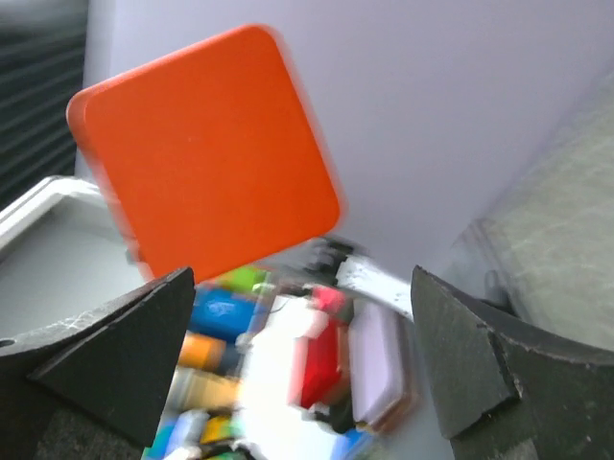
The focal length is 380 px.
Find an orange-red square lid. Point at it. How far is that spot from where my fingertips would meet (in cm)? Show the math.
Where the fingertips would meet: at (300, 275), depth ≈ 14.9 cm
Orange-red square lid: at (201, 139), depth ≈ 29.0 cm
Forward = object depth − fingertip depth = 29.0 − 14.9 = 14.1 cm
Right of the fingertips ≈ -8.1 cm
Down from the fingertips ≈ -8.7 cm
Straight-line distance = √(forward² + right² + down²) = √(14.1² + (-8.1)² + (-8.7)²) = 18.4 cm
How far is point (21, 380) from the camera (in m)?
0.063
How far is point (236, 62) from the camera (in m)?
0.284
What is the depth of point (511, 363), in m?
0.072
